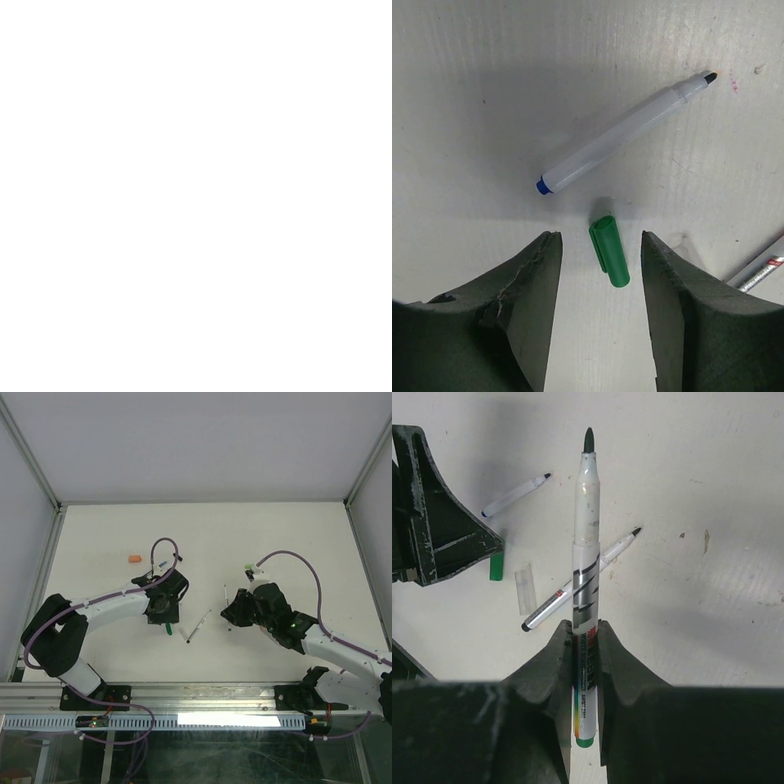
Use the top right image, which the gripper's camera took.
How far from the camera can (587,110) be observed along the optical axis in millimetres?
134

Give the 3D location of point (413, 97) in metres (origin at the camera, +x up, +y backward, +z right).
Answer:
(0.040, -0.133, -0.071)

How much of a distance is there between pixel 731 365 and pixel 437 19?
13.9 cm

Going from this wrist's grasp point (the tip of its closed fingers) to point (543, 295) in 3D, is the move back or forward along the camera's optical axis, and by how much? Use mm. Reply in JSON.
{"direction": "back", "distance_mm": 41}

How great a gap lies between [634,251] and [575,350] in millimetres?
91

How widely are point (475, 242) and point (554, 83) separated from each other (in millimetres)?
91

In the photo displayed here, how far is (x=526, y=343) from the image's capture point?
86mm

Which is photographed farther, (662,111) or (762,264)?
(762,264)

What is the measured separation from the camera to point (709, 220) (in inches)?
6.32

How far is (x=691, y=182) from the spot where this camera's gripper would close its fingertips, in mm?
51

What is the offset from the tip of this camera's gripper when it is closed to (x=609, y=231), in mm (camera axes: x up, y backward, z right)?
(2, -7, 5)

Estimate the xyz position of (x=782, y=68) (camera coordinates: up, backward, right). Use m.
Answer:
(0.051, -0.125, 0.078)

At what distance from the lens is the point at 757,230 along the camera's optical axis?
163 mm

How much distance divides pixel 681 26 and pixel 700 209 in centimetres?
8.3

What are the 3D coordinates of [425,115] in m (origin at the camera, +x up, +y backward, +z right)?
(0.034, -0.136, -0.068)

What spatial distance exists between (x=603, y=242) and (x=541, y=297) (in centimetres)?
6.0

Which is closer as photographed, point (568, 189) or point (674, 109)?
point (674, 109)

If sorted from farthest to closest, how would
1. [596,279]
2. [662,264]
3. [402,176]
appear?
1. [596,279]
2. [402,176]
3. [662,264]

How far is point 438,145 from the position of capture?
0.142m

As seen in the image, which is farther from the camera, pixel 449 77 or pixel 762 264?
pixel 762 264

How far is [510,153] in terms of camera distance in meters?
0.144

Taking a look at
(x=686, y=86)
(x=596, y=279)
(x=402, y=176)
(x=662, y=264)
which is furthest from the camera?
(x=596, y=279)

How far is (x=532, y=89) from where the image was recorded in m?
0.130

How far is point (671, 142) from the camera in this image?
14.0 centimetres

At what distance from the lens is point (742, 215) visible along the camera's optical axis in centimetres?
15.9

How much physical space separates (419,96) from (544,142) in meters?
0.053

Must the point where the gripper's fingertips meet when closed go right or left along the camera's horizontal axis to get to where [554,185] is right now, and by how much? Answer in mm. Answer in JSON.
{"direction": "left", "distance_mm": 20}
